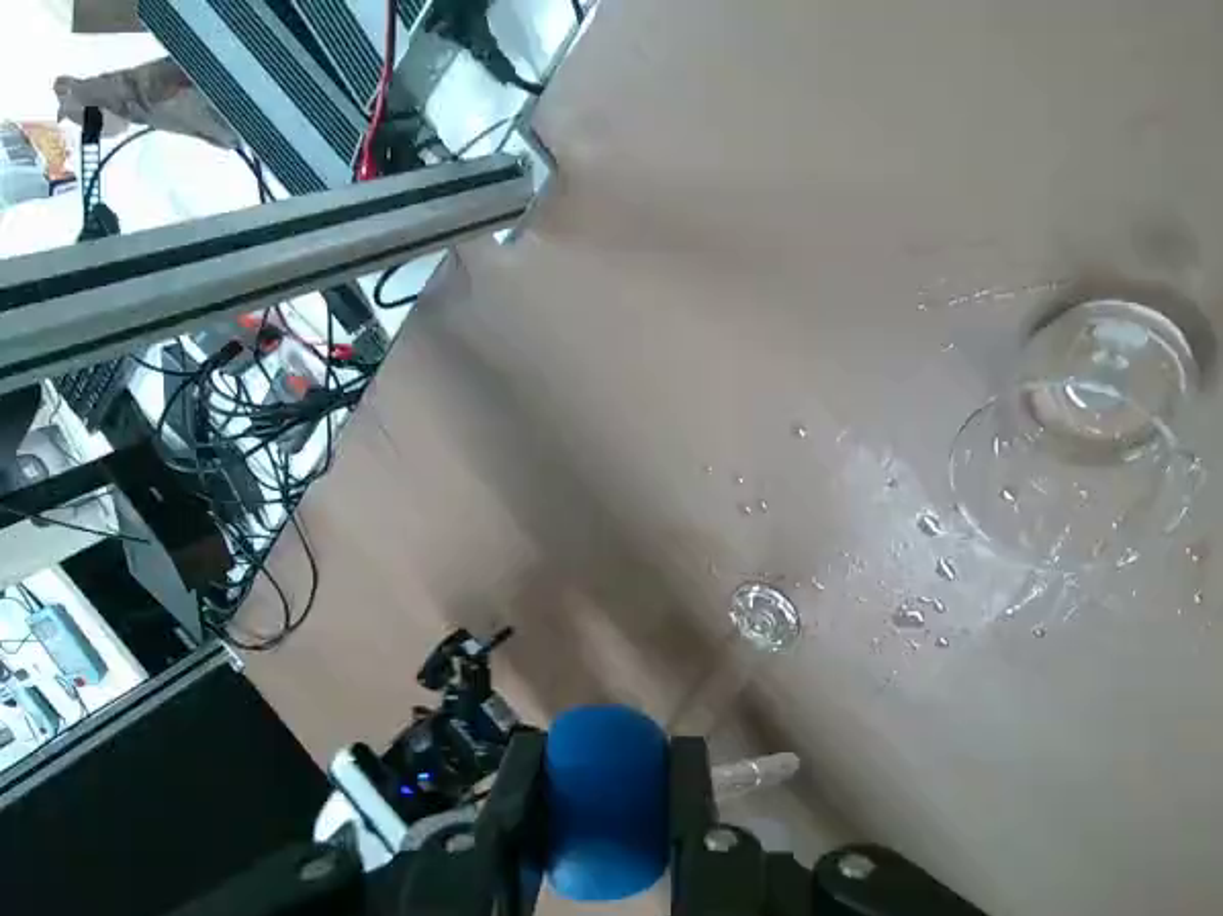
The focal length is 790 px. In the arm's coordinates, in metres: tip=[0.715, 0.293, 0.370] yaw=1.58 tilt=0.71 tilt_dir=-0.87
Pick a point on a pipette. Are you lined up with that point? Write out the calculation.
Pipette: at (608, 798)
Where the gripper would land, going straight down: (1023, 293)
Gap right in the image ≈ 0.011 m, after correcting for the viewing angle (in raw pixels, the point is left of the landing spot)
Gap up in the image ≈ 0.017 m, after correcting for the viewing angle (in raw pixels, the point is below the landing spot)
Image right, in the arm's axes = (cos(yaw), sin(yaw)) = (cos(1.58), sin(1.58)) = (-0.009, 1.000)
Image up, in the arm's axes = (-sin(yaw), cos(yaw)) = (-1.000, -0.009)
Move = gap right × image right + gap up × image up = 0.011 × (-0.009, 1.000) + 0.017 × (-1.000, -0.009) = (-0.017, 0.011) m
Target = tip + move = (0.715, 0.293) + (-0.017, 0.011) = (0.698, 0.304) m
Distance to move = √((-0.017)² + 0.011²) = 0.02025 m
Lined up (within 0.02 m)? 0.02025 ≥ 0.02, so no
